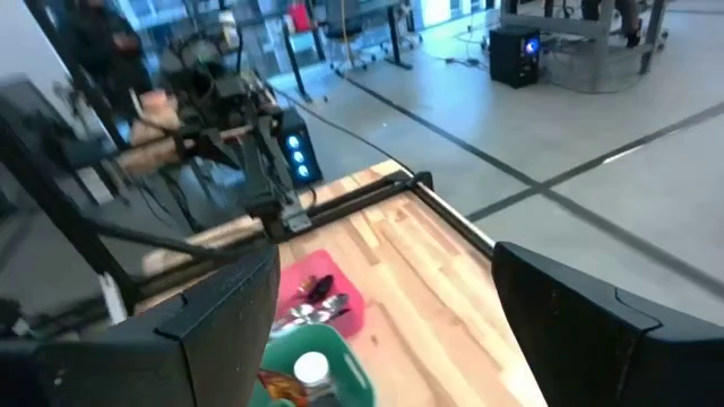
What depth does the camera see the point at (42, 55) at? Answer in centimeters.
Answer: Depth: 220.5 cm.
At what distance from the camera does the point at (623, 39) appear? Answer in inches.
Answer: About 115.5 in from the camera.
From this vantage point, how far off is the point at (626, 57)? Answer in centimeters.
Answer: Its depth is about 305.0 cm.
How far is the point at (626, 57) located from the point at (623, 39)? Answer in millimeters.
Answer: I'd say 185 mm.
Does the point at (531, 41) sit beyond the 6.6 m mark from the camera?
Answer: No
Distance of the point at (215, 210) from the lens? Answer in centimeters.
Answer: The depth is 250.2 cm.
